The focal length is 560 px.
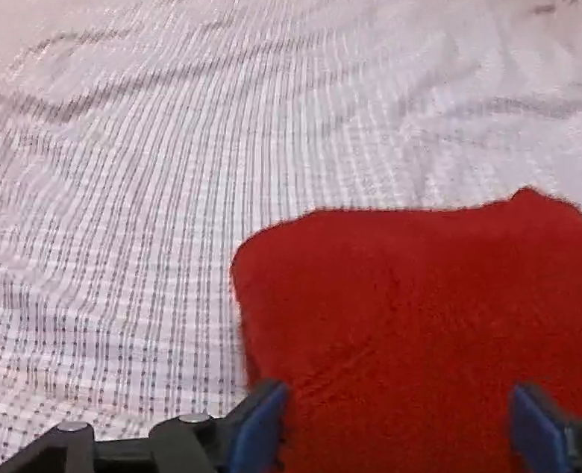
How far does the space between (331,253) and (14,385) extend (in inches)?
6.94

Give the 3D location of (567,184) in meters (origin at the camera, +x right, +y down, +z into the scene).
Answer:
(0.245, -0.050, 0.455)

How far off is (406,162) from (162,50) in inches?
12.50

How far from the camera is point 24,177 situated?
40.1 centimetres

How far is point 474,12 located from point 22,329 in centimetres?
87.3

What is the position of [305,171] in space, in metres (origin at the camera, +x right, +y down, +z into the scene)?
(0.011, -0.051, 0.438)

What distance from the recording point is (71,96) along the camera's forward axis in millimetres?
480

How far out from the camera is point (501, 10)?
3.222 feet

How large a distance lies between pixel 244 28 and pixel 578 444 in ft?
2.241

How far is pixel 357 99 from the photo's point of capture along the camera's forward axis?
536 millimetres

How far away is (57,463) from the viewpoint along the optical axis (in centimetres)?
9.1

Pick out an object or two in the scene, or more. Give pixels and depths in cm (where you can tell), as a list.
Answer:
- pink checked bedspread (103,130): 45.7 cm
- folded red knitted garment (440,316)

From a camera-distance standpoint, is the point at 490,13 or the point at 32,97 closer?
the point at 32,97

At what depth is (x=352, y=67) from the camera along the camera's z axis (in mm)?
605

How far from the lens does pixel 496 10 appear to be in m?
0.971

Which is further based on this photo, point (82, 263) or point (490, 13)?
point (490, 13)

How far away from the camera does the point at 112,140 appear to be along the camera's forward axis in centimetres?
44.6

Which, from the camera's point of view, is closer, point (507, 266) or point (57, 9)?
point (507, 266)
